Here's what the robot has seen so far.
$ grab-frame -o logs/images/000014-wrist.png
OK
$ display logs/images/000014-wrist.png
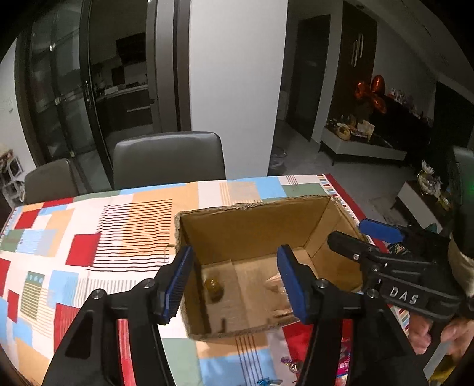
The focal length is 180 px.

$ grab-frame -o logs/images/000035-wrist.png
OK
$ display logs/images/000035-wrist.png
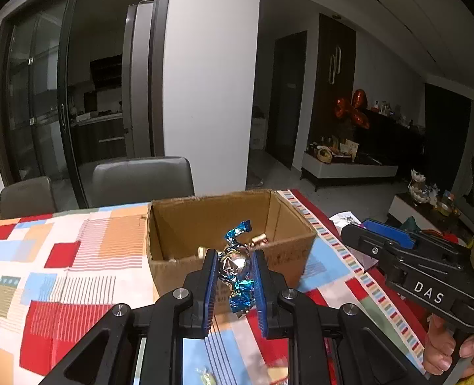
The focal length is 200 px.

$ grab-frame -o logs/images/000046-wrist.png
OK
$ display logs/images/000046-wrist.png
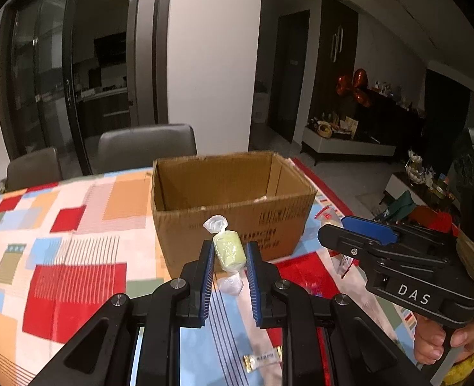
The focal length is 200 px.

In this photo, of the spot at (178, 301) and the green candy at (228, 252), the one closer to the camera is the spot at (178, 301).
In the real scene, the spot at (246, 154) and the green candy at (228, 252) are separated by 27.8 centimetres, point to point.
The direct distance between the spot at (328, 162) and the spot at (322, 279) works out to 246.1 centimetres.
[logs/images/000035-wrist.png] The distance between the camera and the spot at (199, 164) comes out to 139.6 centimetres.
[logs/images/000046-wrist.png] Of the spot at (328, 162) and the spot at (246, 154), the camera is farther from the spot at (328, 162).
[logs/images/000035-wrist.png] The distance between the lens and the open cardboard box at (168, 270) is 21.0 centimetres.
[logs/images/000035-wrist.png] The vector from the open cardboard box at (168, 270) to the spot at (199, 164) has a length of 123.4 centimetres.
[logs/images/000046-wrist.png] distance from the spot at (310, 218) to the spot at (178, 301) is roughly 43.9 centimetres
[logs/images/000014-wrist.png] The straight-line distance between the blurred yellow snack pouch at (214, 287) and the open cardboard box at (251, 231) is 10.6 centimetres.
